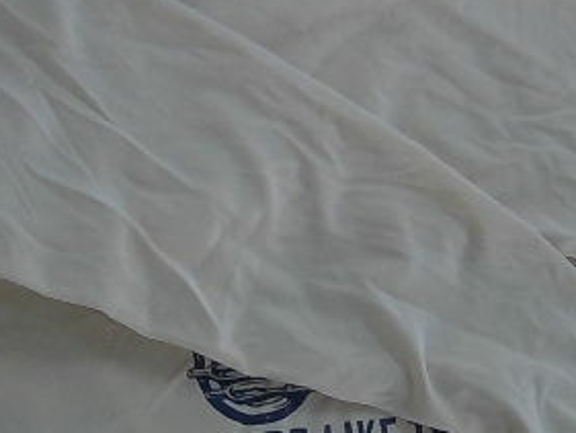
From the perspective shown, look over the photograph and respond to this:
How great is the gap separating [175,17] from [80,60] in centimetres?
4.2

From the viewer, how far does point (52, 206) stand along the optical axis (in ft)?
1.09

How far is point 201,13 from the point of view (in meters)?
0.38

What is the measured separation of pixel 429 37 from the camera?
42.4cm

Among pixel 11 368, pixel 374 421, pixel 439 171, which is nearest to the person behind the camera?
pixel 11 368

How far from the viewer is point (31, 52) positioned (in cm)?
34.5

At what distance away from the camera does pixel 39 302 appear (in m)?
0.33

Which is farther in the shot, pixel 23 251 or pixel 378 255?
pixel 378 255

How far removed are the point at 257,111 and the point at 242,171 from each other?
2.6cm

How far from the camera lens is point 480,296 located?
1.329ft

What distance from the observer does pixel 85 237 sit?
0.34 metres

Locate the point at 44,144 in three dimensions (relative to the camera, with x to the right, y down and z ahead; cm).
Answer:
(-8.4, -2.5, 33.9)

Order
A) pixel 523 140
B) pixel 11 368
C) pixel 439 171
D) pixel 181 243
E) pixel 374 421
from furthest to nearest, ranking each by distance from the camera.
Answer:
1. pixel 523 140
2. pixel 439 171
3. pixel 374 421
4. pixel 181 243
5. pixel 11 368

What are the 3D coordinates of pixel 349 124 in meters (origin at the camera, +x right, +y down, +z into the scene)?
(0.025, -0.038, 0.392)

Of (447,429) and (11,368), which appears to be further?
(447,429)

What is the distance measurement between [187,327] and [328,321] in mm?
57

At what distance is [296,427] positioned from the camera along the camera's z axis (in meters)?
0.36

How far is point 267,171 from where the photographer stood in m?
0.37

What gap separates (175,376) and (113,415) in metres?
0.03

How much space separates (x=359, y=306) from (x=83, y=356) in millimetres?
109

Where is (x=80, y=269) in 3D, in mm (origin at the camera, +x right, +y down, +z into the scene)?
(-70, 18, 333)

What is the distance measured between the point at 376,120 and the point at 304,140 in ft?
0.11

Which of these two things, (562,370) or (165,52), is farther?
(562,370)
